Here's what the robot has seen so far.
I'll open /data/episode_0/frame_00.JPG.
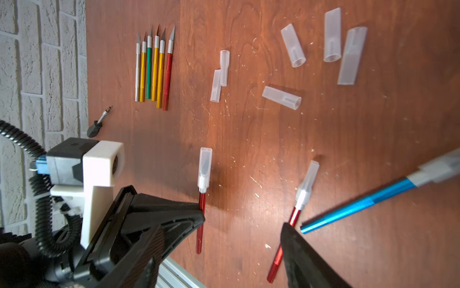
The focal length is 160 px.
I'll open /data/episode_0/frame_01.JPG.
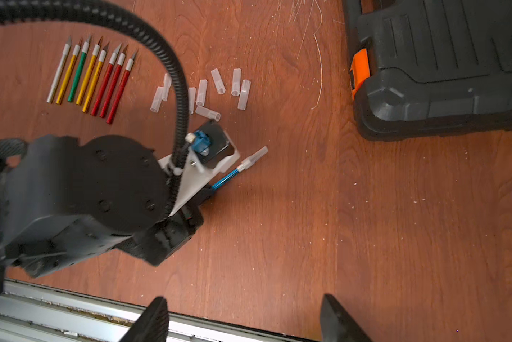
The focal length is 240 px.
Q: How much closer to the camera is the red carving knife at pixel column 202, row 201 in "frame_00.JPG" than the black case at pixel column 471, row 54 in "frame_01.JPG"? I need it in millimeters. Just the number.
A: 56
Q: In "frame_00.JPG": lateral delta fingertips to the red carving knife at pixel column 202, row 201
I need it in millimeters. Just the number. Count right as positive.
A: -23
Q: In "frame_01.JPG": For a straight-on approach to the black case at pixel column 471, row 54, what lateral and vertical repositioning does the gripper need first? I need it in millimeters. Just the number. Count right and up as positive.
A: [223, 78]
